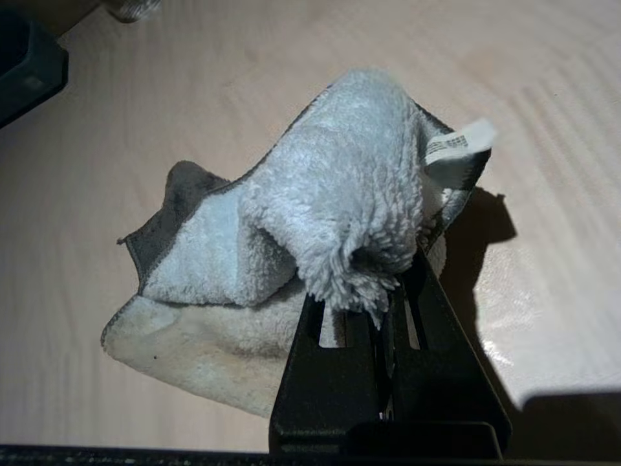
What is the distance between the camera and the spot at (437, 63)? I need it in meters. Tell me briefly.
From where the picture was taken, the spot at (437, 63) is about 0.243 m away.
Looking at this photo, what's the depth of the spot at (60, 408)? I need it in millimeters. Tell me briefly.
In this image, the depth of the spot at (60, 408) is roughly 261 mm.
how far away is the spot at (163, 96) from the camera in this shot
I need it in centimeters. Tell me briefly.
In camera coordinates, the spot at (163, 96) has a depth of 33.2 cm.
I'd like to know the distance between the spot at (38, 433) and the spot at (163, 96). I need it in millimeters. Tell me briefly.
The estimated distance from the spot at (163, 96) to the spot at (38, 433) is 245 mm.
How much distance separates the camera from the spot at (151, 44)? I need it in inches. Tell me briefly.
The spot at (151, 44) is at a depth of 14.3 in.
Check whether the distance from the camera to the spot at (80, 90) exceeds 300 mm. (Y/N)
Y.
